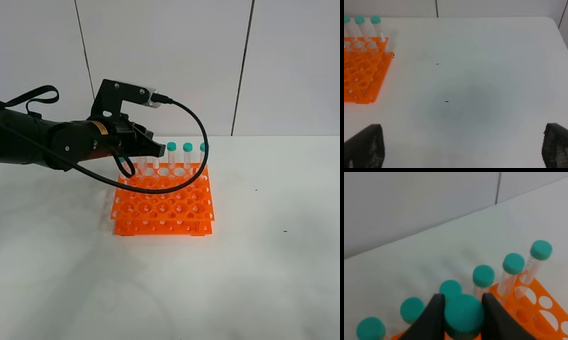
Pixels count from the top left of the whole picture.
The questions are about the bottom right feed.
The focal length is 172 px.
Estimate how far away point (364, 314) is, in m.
0.233
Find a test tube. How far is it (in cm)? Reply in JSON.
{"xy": [463, 315], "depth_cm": 8.7}
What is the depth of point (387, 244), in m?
0.327
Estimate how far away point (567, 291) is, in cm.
24.5
